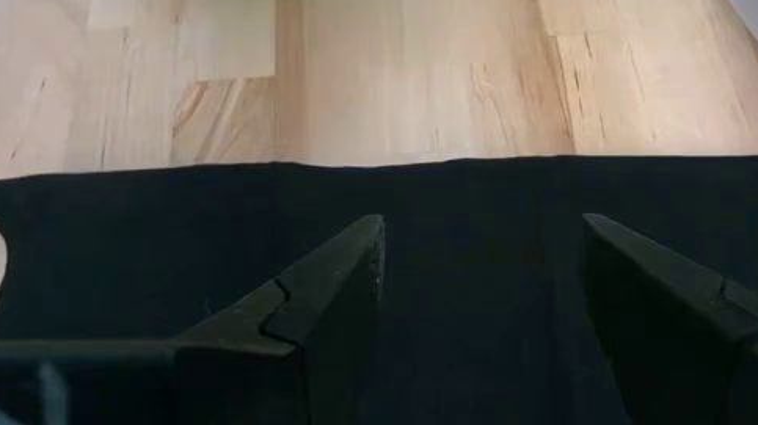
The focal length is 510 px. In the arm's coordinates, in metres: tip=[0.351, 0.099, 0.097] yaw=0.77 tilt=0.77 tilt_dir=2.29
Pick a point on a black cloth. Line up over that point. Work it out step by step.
Black cloth: pixel (411, 253)
Going straight down, the gripper lands at: (456, 296)
Error right in the image ≈ -0.017 m
Error up in the image ≈ 0.017 m
Image right, in the arm's axes = (cos(yaw), sin(yaw)) = (cos(0.77), sin(0.77)) = (0.718, 0.696)
Image up, in the arm's axes = (-sin(yaw), cos(yaw)) = (-0.696, 0.718)
Move = error right × image right + error up × image up = -0.017 × (0.718, 0.696) + 0.017 × (-0.696, 0.718) = (-0.024, 0.000) m
New position = tip + move = (0.351, 0.099) + (-0.024, 0.000) = (0.327, 0.099) m
Distance to move = √((-0.024)² + 0.000²) = 0.024 m
Lined up to begin with (within 0.02 m)? 0.024 ≥ 0.02, so no
